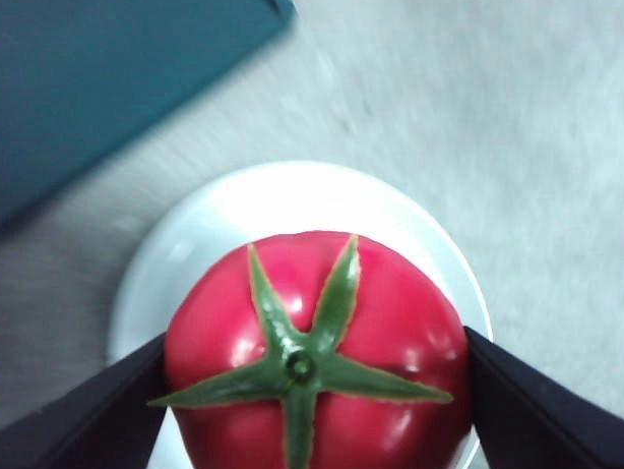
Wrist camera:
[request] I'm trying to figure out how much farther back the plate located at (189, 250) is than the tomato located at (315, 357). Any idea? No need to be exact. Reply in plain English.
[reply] How much farther the plate located at (189, 250) is than the tomato located at (315, 357) from the camera: 0.14m.
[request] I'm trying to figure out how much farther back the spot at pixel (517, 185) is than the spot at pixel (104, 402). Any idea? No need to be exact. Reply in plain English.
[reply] How much farther the spot at pixel (517, 185) is than the spot at pixel (104, 402) from the camera: 0.23m.
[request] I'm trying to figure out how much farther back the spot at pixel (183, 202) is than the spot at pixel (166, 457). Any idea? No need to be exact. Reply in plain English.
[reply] How much farther the spot at pixel (183, 202) is than the spot at pixel (166, 457) from the camera: 0.04m.
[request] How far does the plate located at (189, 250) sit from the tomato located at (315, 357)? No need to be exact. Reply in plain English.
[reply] The distance from the tomato located at (315, 357) to the plate located at (189, 250) is 0.15m.
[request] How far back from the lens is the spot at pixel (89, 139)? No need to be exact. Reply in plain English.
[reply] Seen from the camera, the spot at pixel (89, 139) lies at a depth of 0.26m.
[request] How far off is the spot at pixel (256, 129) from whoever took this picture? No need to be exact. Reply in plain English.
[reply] The z-distance from the camera to the spot at pixel (256, 129) is 0.29m.
